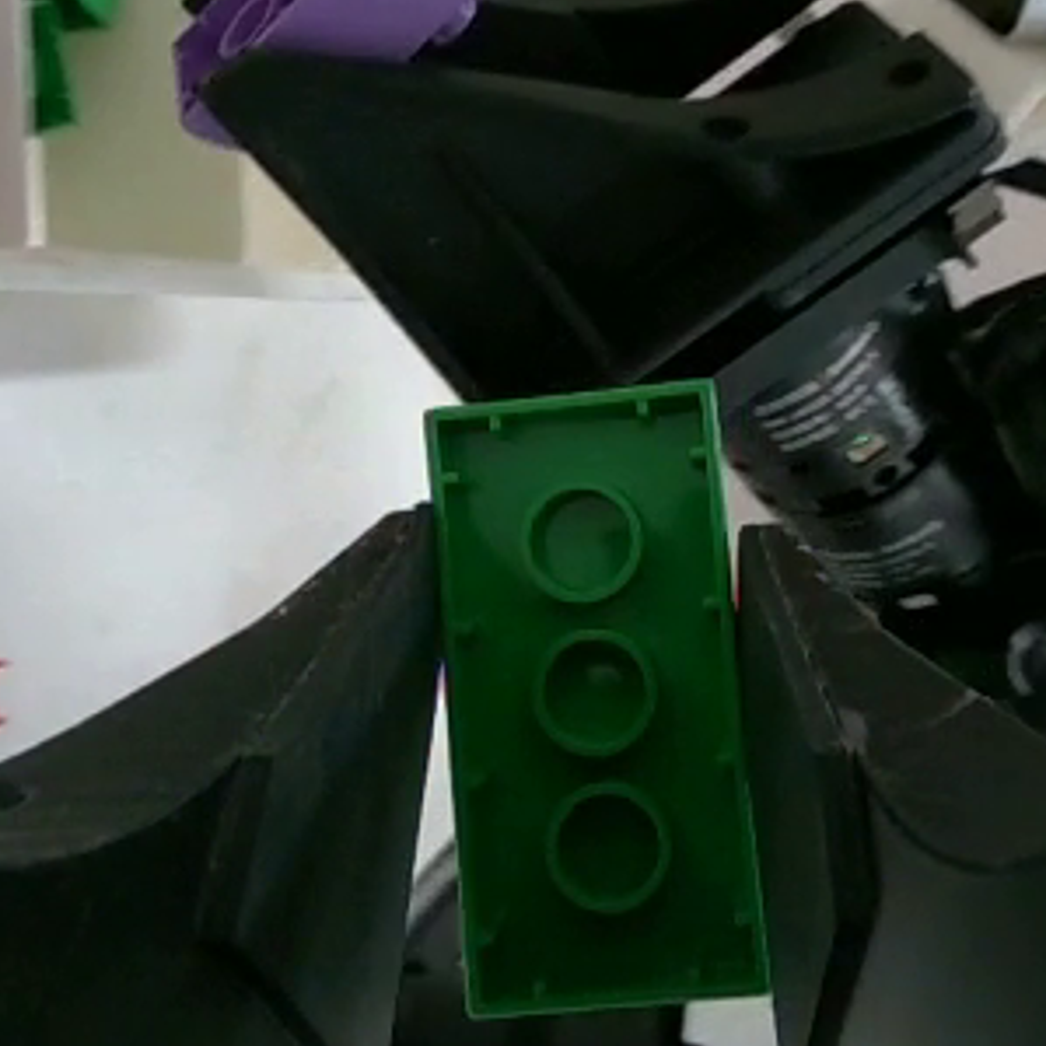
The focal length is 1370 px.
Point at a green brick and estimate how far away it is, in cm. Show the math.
Pixel: (606, 865)
Opposite edges: (564, 401), (619, 1004)
Size in the image = √((619 − 564)² + (1004 − 401)²) = 606 px
Actual size ≈ 6.1 cm
Depth = focal length × actual size / size in the image = 1370 × 6.1 / 606 = 13.8 cm
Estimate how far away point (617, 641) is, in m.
0.136
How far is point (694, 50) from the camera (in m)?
0.269
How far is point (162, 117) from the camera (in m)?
0.347
